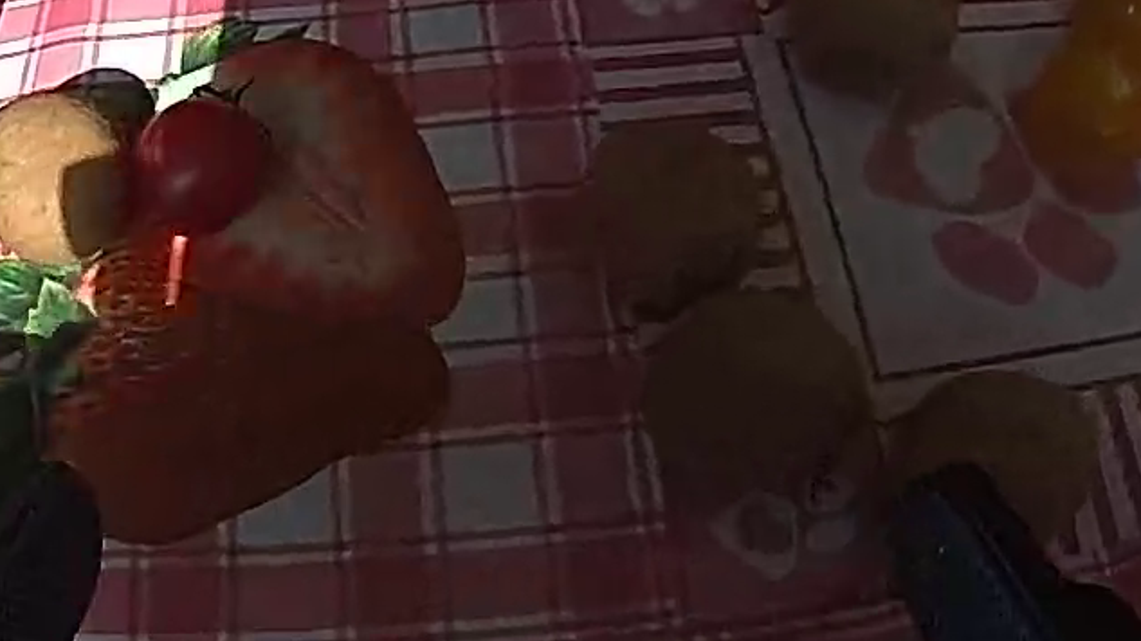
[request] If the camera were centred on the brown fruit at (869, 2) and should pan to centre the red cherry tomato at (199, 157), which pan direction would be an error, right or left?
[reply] right
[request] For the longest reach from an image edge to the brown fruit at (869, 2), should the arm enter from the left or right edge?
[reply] left
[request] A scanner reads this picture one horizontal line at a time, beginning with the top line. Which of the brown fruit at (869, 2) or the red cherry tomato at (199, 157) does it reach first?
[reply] the brown fruit
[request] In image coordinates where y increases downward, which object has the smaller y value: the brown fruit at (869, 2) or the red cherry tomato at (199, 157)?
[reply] the brown fruit
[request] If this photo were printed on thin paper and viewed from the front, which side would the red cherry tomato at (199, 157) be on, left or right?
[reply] left
